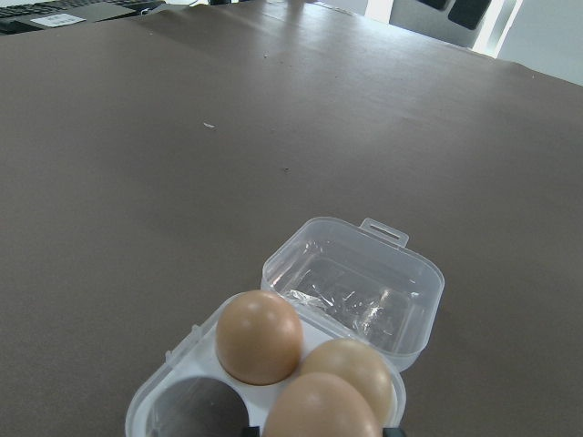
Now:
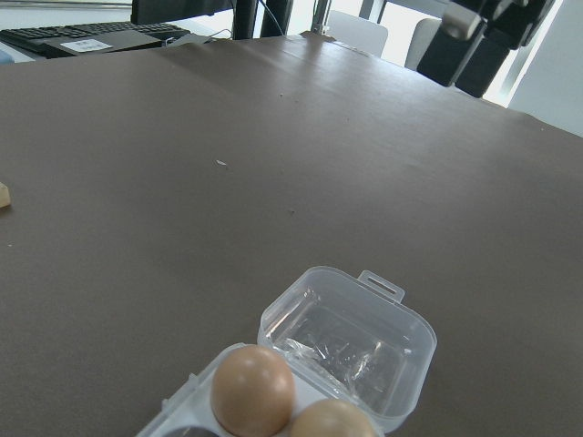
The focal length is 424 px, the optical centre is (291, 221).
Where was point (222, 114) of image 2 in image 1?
[206, 78]
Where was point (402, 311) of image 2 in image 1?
[407, 256]
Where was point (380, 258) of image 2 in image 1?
[379, 208]
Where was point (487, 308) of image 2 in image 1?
[492, 249]
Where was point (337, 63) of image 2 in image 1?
[320, 23]
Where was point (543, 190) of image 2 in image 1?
[539, 135]
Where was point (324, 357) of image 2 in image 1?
[331, 305]
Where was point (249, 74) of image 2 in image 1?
[230, 38]
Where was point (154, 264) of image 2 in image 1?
[147, 227]
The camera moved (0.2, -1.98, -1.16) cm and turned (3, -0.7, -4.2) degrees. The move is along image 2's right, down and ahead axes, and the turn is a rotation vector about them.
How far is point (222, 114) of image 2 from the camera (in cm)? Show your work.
Match in image 1: (206, 78)
Lens distortion: small
Without the rotation = (206, 78) rotated by (-3, 0.7, 4.2) degrees = (222, 97)
Parallax in y = 97 - 114 = -17 px
Pixels from centre = 97 - 221 = -124 px
Depth = (focal length · move down - pixels from centre · move ahead) / parallax = (424 · (-1.98) - (-124) · (-1.16)) / (-17) = (-839.52 - 143.84) / (-17) = -983.36 / (-17) = 57.8 cm
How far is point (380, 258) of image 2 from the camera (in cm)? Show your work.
Match in image 1: (379, 208)
Lens distortion: small
Without the rotation = (379, 208) rotated by (-3, 0.7, 4.2) degrees = (384, 237)
Parallax in y = 237 - 258 = -21 px
Pixels from centre = 237 - 221 = 16 px
Depth = (focal length · move down - pixels from centre · move ahead) / parallax = (424 · (-1.98) - 16 · (-1.16)) / (-21) = (-839.52 - (-18.56)) / (-21) = -820.96 / (-21) = 39.1 cm
